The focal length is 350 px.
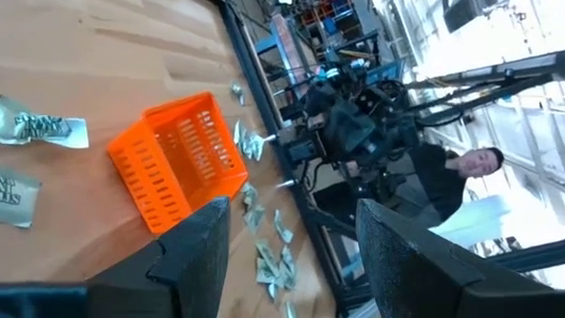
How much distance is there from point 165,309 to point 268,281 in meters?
0.458

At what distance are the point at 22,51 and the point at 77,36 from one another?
0.217 ft

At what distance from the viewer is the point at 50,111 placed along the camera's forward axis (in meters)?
0.249

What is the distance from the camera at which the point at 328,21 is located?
3597mm

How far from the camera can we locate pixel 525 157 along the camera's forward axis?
347.9 centimetres

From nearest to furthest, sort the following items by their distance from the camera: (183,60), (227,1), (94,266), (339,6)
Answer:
(94,266)
(183,60)
(227,1)
(339,6)

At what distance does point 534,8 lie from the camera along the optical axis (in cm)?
293.7

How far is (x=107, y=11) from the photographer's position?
14.03 inches

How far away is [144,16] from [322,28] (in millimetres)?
3431

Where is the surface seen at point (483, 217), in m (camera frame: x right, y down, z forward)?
(1.525, 0.442, 2.683)

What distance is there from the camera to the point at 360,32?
12.327 feet

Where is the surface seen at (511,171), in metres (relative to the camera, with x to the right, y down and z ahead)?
(2.299, 0.123, 3.561)

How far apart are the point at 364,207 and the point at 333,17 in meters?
3.828

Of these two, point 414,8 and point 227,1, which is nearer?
point 227,1

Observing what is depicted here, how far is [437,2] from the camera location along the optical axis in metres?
3.599

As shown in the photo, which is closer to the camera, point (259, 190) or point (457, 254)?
point (457, 254)

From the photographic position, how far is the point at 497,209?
269.9 cm

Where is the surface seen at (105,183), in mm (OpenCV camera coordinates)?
(-146, 20, 277)

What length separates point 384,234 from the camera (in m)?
0.091

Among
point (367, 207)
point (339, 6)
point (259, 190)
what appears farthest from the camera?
point (339, 6)

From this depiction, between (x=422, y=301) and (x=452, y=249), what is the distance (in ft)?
0.042

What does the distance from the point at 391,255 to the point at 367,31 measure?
4.052m
